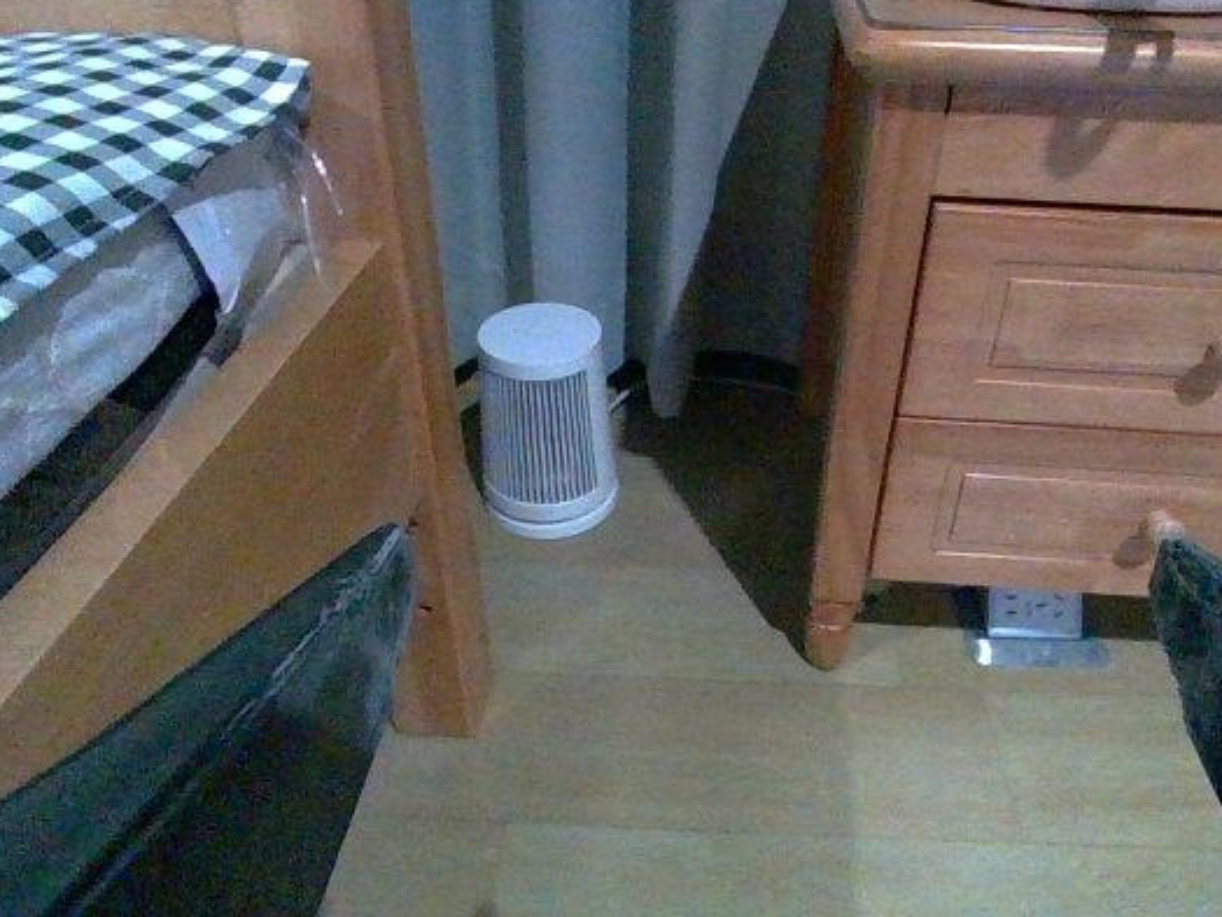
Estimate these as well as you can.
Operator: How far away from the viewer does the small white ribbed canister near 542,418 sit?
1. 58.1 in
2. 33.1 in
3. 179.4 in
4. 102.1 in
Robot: 2
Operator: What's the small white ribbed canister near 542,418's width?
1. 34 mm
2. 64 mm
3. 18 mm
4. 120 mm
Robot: 4
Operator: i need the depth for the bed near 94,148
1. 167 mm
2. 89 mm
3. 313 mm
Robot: 3
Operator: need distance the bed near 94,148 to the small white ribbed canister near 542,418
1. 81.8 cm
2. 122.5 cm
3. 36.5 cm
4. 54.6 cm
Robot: 4
